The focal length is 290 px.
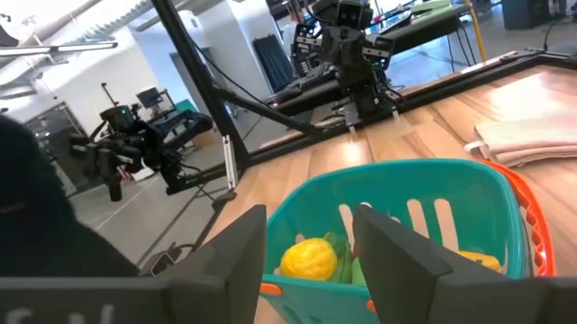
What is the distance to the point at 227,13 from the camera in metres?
5.188

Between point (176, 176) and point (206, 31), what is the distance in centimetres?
506.8

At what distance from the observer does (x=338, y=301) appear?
0.189 metres

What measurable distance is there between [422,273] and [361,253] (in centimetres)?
3.5

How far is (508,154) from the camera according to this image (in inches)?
14.23

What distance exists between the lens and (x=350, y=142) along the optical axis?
0.674 meters

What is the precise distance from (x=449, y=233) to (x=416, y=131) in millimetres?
341

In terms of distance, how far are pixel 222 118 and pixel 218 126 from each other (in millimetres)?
25

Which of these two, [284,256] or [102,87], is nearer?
[284,256]

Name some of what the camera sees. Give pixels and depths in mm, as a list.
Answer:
- lemon [308, 256]: 281 mm

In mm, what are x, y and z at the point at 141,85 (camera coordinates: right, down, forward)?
(-2358, -1287, 4731)

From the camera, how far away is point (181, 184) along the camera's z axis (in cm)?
89.1

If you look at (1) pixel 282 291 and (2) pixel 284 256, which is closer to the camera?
(1) pixel 282 291

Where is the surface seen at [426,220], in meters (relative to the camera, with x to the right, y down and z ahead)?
(0.140, 0.057, 0.289)

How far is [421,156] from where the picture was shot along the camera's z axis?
1.593ft

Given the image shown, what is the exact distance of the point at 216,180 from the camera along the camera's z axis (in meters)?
0.845

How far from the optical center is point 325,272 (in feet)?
0.904

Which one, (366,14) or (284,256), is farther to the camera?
(366,14)
